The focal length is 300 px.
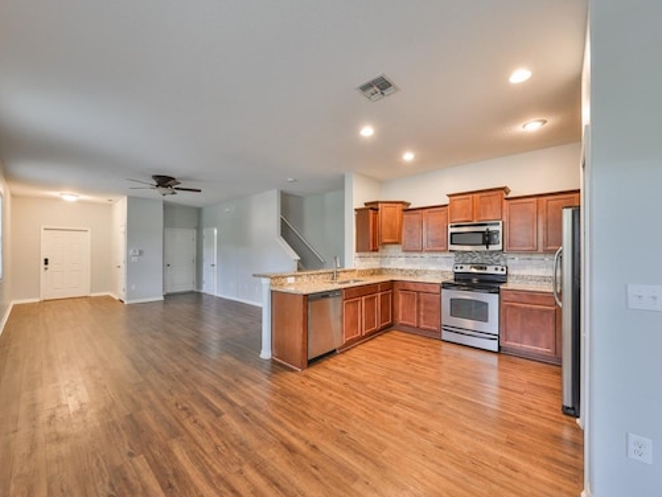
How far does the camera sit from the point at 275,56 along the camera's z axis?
211cm

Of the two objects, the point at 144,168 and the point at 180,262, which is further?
the point at 180,262

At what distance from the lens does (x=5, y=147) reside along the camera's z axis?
13.1 feet

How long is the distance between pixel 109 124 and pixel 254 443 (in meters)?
3.53

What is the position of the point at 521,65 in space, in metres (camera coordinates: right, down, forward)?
(1.43, -1.37, 2.22)

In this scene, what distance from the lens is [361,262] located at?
5.29m

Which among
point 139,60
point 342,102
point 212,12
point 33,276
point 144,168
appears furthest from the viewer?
point 33,276

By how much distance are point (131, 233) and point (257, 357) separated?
5.84 m

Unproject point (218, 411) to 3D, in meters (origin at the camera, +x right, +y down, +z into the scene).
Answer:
(-0.95, 1.39, 2.52)

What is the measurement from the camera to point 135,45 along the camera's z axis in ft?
6.58

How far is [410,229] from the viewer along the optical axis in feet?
16.9

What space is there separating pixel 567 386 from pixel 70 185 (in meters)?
8.77

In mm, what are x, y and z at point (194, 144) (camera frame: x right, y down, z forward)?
(-1780, -1357, 3879)

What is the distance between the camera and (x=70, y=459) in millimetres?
1957

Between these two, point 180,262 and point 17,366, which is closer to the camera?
point 17,366

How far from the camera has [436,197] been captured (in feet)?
16.6

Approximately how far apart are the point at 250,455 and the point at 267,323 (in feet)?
6.21

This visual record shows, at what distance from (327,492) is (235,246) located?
7.06 metres

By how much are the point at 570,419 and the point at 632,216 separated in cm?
187

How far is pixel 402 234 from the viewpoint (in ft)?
17.2

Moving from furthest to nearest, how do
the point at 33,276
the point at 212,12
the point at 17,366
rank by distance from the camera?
the point at 33,276 → the point at 17,366 → the point at 212,12

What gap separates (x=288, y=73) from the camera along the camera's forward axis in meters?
2.31
